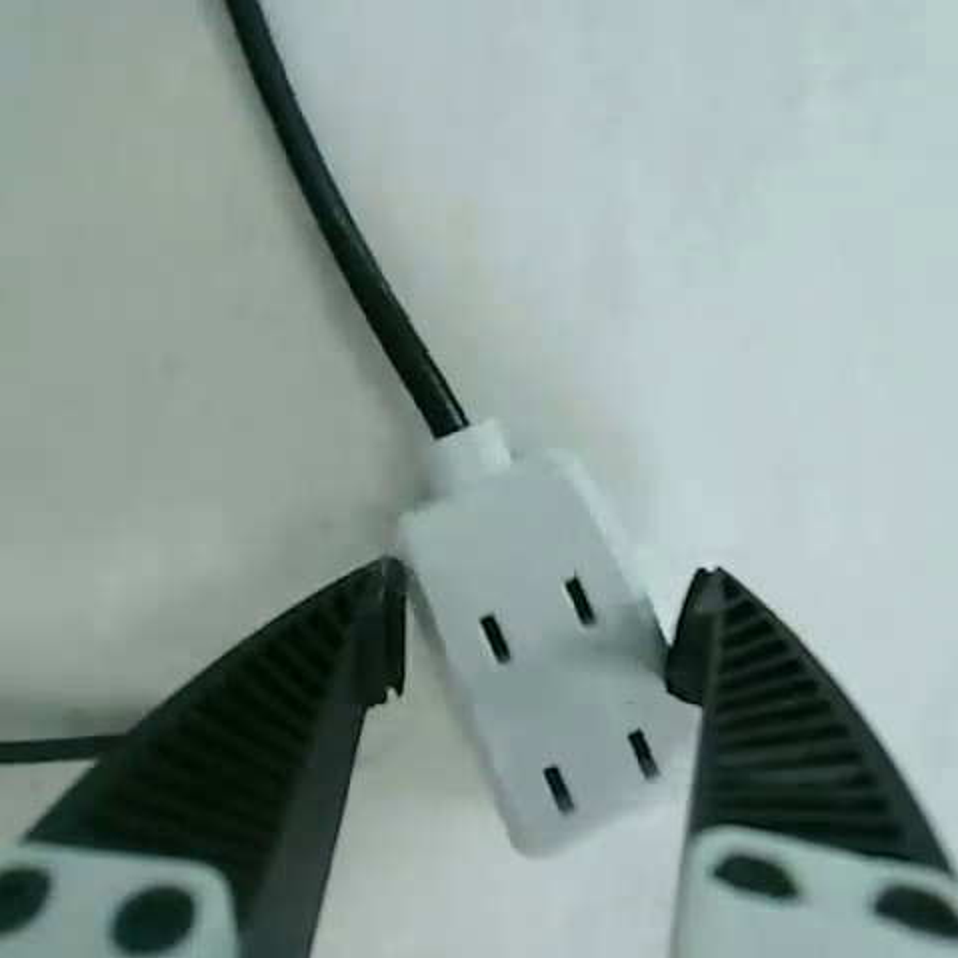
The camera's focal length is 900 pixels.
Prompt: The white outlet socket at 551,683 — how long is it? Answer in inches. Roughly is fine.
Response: 2 in.

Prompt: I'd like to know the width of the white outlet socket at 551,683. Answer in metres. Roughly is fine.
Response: 0.03 m.

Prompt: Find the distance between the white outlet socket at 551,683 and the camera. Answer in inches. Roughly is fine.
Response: 5 in.

